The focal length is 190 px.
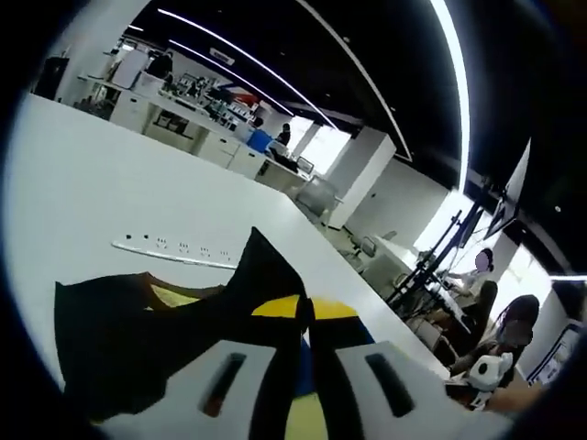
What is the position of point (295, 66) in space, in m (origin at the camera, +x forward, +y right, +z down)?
(3.451, -0.160, -3.391)

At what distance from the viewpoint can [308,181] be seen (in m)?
2.951

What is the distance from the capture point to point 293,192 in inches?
110.72

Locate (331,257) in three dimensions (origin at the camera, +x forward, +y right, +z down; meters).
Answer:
(0.678, 0.103, 0.149)

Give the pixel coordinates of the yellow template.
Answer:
(316,403)

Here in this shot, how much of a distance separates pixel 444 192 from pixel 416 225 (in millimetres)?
1147

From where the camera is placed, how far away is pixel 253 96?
574.8 cm

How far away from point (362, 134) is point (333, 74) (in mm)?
1719

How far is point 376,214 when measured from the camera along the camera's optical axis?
193.31 inches

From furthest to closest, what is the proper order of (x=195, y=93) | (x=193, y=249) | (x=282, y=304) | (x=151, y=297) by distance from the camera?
(x=195, y=93), (x=193, y=249), (x=151, y=297), (x=282, y=304)

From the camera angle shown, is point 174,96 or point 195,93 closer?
point 174,96

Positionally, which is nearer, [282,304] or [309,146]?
[282,304]

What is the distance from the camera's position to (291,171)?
2.663 m

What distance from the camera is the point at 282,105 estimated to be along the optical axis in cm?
571.5

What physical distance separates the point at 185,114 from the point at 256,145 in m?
1.017

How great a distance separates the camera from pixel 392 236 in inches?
118.54

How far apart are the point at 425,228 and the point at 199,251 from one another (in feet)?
15.998

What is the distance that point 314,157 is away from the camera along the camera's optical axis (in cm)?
586.2

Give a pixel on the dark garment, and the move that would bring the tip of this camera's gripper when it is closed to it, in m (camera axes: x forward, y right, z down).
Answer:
(165, 330), offset (0.017, -0.145, 0.074)
